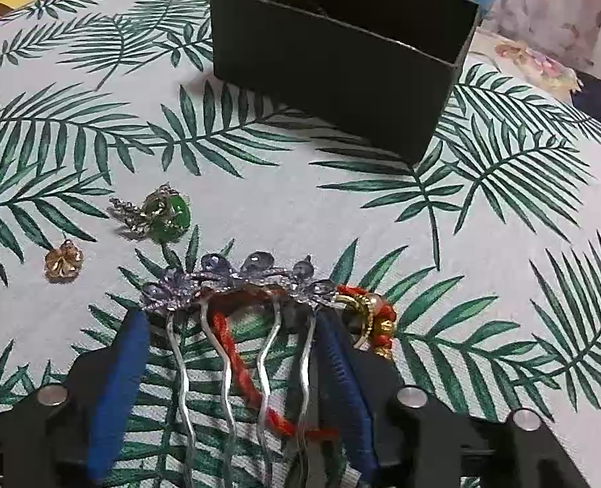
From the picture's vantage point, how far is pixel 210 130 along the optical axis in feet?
0.62

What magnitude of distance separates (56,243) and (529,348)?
19.3cm

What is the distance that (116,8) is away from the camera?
0.918ft

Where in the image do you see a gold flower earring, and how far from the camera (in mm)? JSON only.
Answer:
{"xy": [65, 260], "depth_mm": 133}

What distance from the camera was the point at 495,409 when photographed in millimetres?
124

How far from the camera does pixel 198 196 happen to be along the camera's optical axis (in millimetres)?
162

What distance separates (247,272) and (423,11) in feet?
0.72

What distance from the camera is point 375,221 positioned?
0.548ft

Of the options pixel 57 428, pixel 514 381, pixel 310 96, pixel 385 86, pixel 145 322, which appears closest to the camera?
pixel 57 428

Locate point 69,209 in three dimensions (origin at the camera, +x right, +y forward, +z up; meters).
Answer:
(-0.097, 0.149, 0.014)

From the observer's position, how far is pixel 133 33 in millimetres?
251

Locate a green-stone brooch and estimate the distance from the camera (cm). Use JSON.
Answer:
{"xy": [170, 209], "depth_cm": 14.7}

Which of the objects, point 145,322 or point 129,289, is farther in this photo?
point 129,289

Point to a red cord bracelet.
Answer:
(371, 314)

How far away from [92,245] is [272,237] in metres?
0.07

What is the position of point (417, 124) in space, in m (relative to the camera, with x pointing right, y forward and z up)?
(0.055, 0.175, 0.053)

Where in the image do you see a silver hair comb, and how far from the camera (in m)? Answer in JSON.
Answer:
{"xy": [234, 282], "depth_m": 0.135}

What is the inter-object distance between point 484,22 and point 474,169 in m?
1.97

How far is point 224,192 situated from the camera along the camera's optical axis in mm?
166

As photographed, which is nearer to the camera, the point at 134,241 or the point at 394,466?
the point at 394,466

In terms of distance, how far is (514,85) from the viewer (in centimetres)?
26.4
